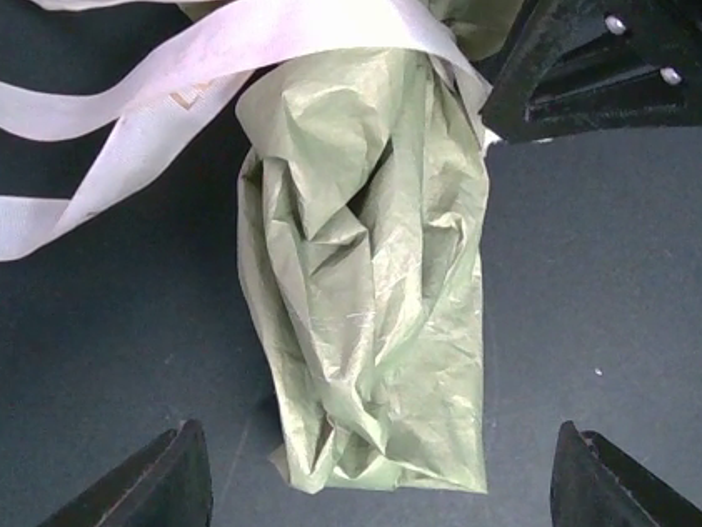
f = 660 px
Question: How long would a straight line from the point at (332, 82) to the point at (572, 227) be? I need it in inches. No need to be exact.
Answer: 5 in.

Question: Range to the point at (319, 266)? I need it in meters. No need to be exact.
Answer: 0.18 m.

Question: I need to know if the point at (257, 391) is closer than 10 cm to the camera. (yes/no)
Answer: No.

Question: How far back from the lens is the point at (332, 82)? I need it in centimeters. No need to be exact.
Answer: 17 cm.

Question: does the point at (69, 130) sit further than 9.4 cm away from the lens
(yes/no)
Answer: Yes.

